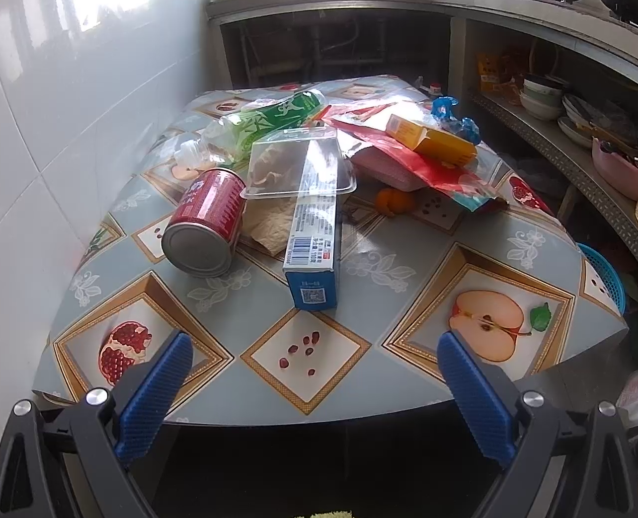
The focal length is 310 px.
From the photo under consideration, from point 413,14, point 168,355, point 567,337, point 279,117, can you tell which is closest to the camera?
point 168,355

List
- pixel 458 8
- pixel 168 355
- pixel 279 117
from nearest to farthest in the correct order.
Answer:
pixel 168 355 < pixel 279 117 < pixel 458 8

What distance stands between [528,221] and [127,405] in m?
0.36

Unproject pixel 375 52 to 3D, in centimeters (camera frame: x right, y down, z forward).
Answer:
(30.3, -107.2, 131.0)

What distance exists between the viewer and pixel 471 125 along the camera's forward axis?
1.126 feet

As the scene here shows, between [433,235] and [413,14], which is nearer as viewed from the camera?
[433,235]

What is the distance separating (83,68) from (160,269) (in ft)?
1.13

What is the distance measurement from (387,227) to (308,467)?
0.22 m

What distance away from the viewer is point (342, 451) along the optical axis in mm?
163

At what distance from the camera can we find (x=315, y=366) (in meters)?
0.20

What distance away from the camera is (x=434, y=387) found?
17.9cm

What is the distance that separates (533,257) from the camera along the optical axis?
24.1 centimetres

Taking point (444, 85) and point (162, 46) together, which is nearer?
point (162, 46)

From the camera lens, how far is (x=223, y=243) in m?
0.23

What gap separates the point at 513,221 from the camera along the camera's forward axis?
0.905ft

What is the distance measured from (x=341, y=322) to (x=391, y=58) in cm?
161.1

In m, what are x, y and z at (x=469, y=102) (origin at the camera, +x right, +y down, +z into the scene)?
(0.632, -0.645, 1.034)

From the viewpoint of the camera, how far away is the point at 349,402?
17.9 centimetres

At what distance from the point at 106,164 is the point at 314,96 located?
0.34 m

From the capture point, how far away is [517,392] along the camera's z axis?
69 millimetres

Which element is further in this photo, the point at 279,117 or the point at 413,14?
the point at 413,14

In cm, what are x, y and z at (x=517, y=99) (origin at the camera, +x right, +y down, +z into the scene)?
(74.4, -58.4, 84.1)

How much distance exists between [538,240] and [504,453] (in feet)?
0.90
